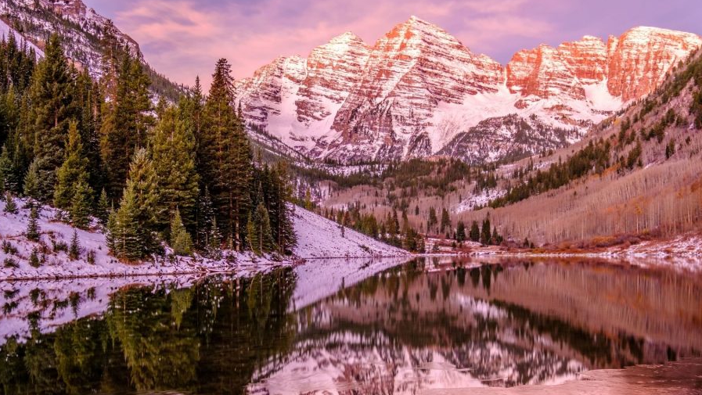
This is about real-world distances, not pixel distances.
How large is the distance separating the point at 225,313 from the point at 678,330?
2292cm

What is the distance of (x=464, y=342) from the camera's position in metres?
24.1

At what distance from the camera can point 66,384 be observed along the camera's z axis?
50.6 feet

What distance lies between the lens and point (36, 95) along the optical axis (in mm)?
65428

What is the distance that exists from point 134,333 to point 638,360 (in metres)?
19.7

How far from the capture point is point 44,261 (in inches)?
1926

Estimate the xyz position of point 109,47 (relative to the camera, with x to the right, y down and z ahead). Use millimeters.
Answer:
(-33407, -20806, 78506)

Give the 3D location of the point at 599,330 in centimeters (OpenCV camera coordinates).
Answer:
(1207, 647, 2699)

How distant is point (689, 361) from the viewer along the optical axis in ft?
62.5

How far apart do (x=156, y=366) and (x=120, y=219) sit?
40473 millimetres

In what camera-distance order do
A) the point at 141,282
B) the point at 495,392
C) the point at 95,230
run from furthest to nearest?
the point at 95,230 > the point at 141,282 > the point at 495,392

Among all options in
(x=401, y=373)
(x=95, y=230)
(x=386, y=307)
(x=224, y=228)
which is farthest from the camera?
(x=224, y=228)

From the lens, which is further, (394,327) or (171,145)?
(171,145)

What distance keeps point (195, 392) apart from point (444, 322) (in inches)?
721

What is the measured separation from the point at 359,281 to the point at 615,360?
42.0 meters

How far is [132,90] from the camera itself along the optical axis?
263 ft

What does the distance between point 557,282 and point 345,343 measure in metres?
41.4

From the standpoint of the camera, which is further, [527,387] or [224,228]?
[224,228]

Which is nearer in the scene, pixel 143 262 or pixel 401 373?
pixel 401 373

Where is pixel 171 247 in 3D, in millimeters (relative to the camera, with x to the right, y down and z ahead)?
(-20752, 5795, 64780)

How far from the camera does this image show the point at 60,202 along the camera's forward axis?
193 ft

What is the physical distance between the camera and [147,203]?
60.0 meters

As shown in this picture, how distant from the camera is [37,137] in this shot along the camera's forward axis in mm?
63631
